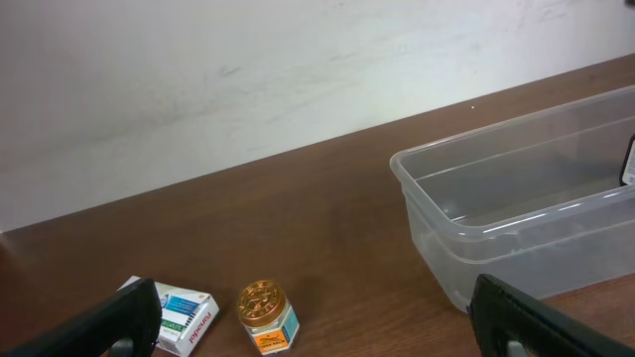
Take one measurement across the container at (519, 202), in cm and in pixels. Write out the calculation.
Actual size ≈ 15.8 cm
Opposite edges: (511, 120), (558, 291)
Size in the image = √((558 − 511)² + (291 − 120)²) = 177 px
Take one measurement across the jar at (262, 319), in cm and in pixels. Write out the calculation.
Actual size ≈ 3.9 cm
Opposite edges: (246, 329), (290, 304)
Size in the image = √((290 − 246)² + (329 − 304)²) = 51 px
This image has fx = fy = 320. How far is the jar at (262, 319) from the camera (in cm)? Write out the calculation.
Distance from the camera = focal length × actual size / size in the image = 320 × 3.9 / 51 = 24.5 cm
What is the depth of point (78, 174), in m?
0.583
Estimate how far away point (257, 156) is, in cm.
62.7
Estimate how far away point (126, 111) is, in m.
0.550
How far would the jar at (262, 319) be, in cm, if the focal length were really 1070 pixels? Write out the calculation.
Distance from the camera = focal length × actual size / size in the image = 1070 × 3.9 / 51 = 81.8 cm
